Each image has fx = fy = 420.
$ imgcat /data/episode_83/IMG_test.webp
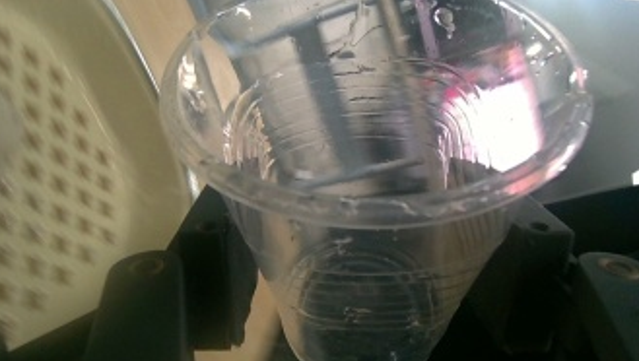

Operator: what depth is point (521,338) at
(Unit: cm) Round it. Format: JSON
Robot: {"value_cm": 8}
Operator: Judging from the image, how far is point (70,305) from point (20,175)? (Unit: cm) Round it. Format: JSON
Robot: {"value_cm": 5}
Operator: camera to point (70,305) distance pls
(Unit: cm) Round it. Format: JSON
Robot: {"value_cm": 15}
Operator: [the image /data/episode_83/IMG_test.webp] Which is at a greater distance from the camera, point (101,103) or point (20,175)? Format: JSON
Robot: {"value": "point (101,103)"}
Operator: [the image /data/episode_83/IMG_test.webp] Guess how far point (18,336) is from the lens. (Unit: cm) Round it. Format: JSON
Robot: {"value_cm": 14}
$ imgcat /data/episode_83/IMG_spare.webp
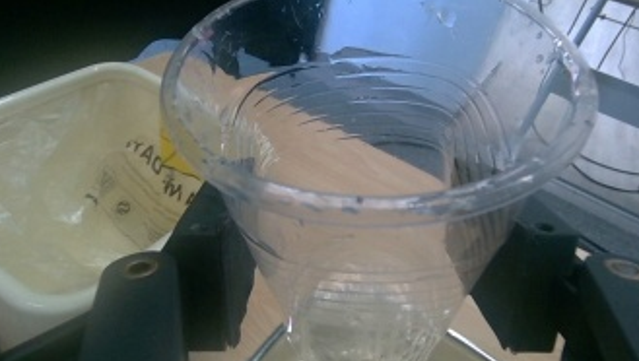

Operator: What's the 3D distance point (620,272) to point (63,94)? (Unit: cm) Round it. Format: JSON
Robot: {"value_cm": 31}
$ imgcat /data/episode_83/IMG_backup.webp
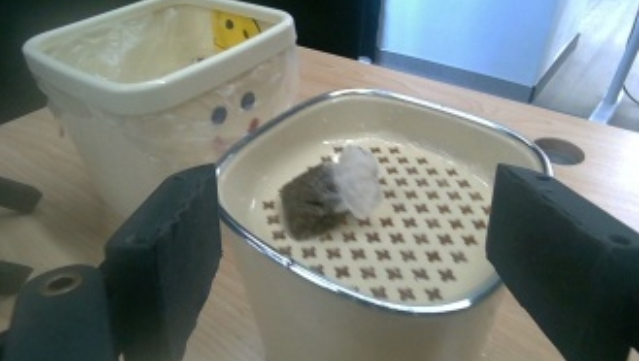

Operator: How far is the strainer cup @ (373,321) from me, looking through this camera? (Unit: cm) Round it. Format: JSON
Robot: {"value_cm": 15}
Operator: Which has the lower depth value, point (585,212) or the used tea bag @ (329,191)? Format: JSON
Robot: {"value": "point (585,212)"}
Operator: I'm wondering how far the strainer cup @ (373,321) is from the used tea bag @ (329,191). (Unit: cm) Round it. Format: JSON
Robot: {"value_cm": 8}
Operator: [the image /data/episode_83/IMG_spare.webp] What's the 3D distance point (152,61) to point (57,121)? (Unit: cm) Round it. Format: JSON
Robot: {"value_cm": 33}
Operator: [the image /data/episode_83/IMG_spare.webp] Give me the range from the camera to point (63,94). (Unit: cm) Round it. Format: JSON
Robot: {"value_cm": 28}
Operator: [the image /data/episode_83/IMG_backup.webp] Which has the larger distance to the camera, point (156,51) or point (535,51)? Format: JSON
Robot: {"value": "point (535,51)"}
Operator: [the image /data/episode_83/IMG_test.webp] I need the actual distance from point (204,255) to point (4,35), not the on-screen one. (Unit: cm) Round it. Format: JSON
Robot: {"value_cm": 14}
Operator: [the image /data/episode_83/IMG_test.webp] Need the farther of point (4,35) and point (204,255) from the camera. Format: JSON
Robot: {"value": "point (4,35)"}
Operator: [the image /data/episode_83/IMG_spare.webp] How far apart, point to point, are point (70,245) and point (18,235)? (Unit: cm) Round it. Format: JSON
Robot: {"value_cm": 3}
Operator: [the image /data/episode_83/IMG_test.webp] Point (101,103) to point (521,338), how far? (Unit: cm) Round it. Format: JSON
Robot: {"value_cm": 18}
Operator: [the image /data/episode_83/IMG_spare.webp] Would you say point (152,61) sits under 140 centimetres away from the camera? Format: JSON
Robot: {"value": true}
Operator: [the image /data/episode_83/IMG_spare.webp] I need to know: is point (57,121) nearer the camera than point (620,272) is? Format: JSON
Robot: {"value": false}
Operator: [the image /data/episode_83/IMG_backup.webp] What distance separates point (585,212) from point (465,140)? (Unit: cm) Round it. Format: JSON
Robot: {"value_cm": 17}
